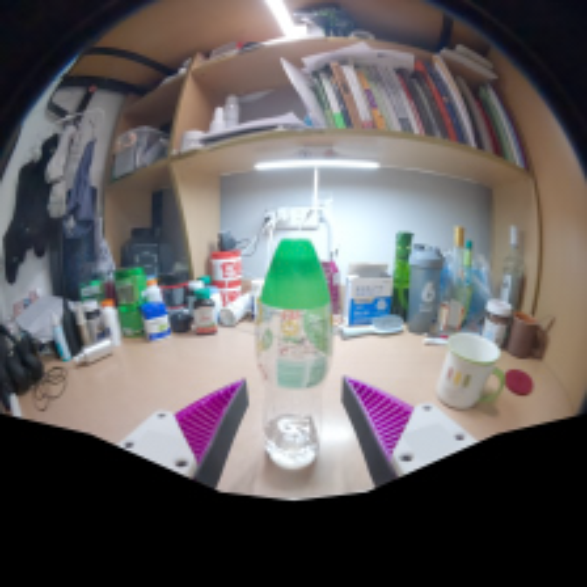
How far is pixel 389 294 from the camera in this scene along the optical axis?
1.881ft

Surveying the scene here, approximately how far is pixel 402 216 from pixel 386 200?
7.9 centimetres

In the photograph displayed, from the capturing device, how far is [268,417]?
18.3cm

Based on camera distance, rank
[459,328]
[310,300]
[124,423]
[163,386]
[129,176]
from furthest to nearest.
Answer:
[129,176] → [459,328] → [163,386] → [124,423] → [310,300]

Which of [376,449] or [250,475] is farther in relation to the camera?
[250,475]

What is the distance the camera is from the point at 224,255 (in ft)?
2.191

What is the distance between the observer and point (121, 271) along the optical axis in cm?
43.4

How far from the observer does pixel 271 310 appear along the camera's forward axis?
0.168 meters

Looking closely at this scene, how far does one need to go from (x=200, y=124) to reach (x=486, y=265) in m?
0.929

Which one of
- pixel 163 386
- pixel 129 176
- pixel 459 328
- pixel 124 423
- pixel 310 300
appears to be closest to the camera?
pixel 310 300

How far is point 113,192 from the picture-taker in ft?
1.928

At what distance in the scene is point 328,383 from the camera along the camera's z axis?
1.153ft

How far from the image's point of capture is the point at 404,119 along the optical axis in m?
0.361

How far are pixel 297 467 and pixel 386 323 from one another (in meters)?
0.435

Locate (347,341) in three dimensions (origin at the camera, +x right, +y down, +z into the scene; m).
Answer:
(0.120, 0.111, 0.497)

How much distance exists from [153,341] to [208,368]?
0.199m

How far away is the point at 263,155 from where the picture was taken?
0.514 metres

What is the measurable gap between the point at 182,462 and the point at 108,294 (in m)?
0.611

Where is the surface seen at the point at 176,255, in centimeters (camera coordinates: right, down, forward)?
(-49.7, -15.7, 87.9)

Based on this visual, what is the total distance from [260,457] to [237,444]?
35 millimetres

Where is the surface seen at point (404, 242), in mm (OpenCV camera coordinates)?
(297, -134, 553)

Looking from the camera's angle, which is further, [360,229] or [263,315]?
[360,229]

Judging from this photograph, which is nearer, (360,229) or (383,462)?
(383,462)
